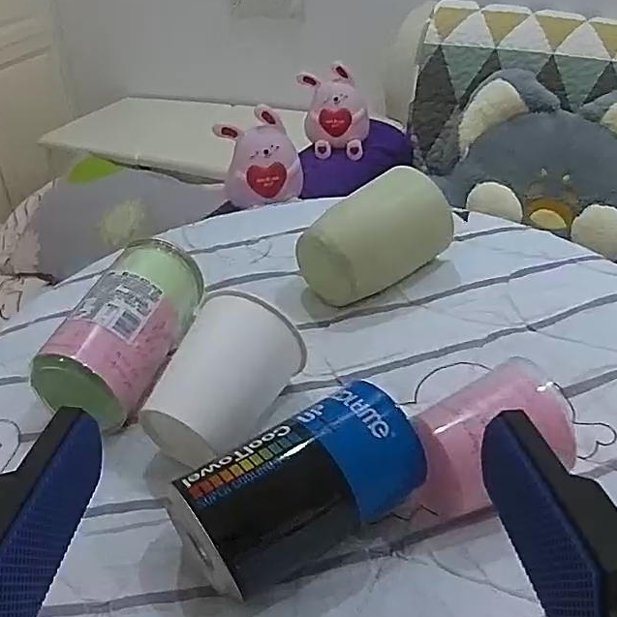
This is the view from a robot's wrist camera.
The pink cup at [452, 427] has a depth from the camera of 26.0cm.
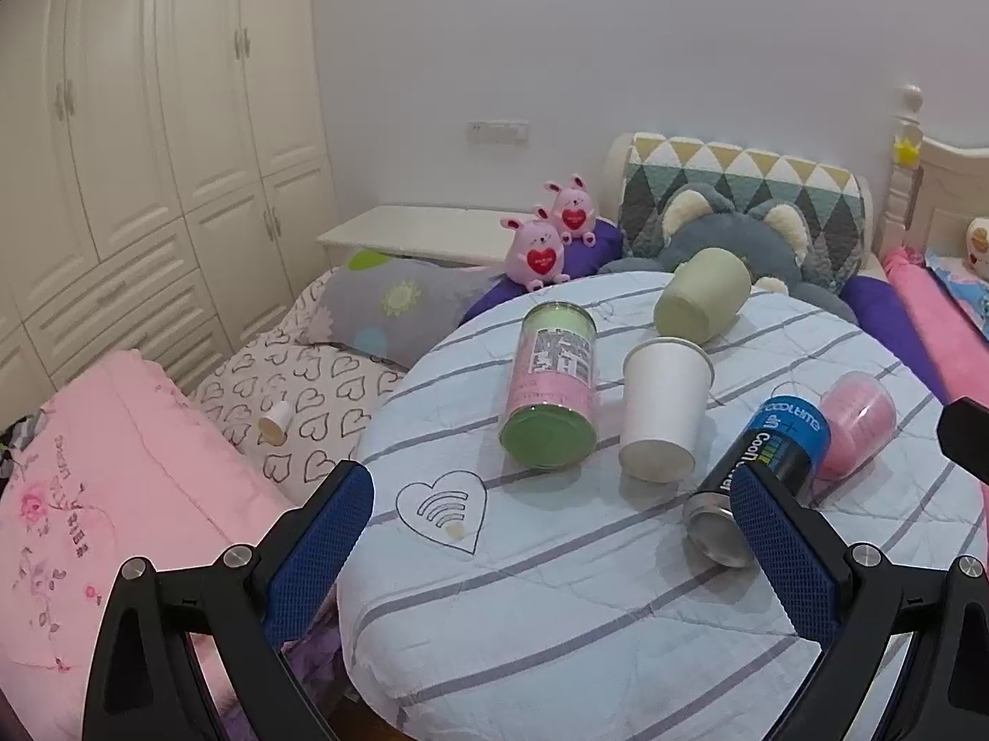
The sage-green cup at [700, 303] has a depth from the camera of 38.8cm.
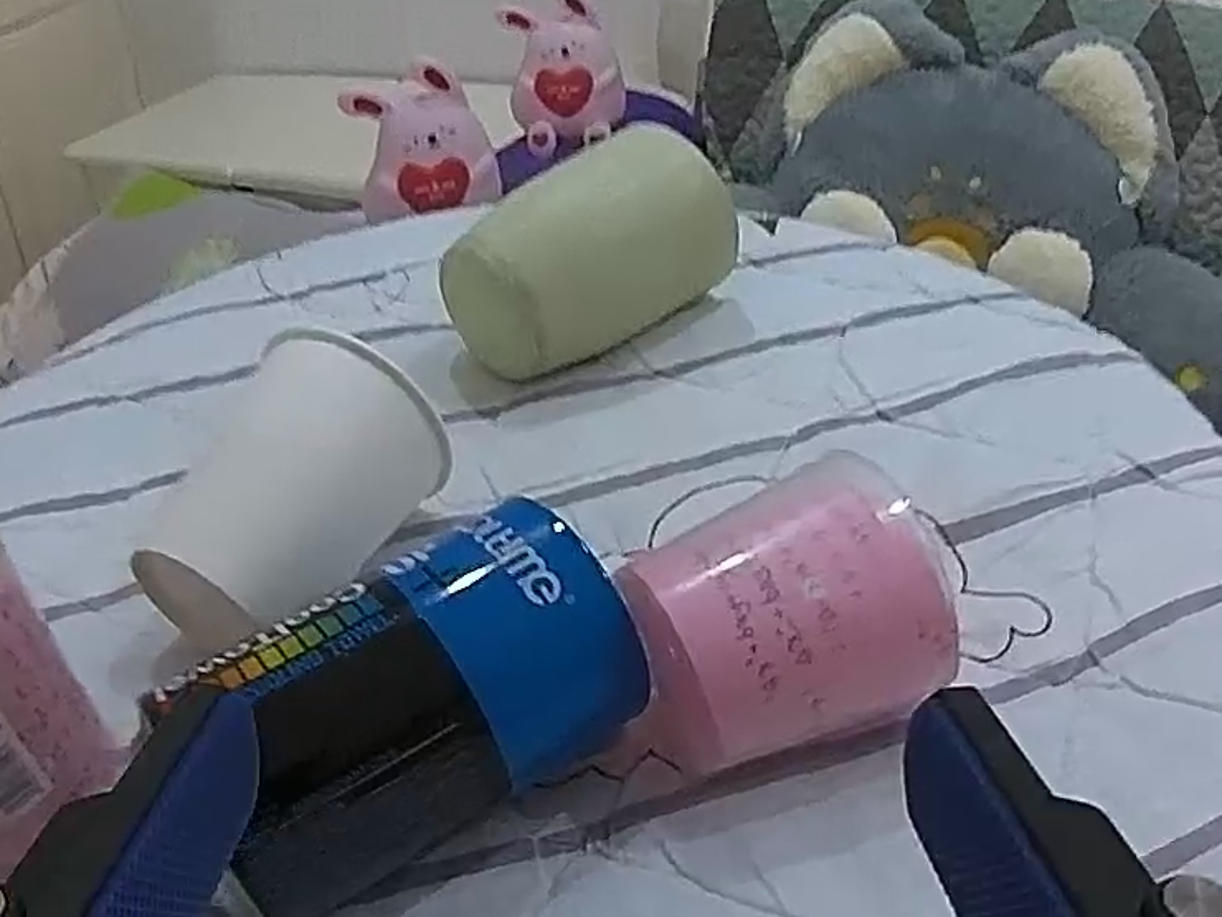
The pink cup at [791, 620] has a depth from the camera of 22.1cm.
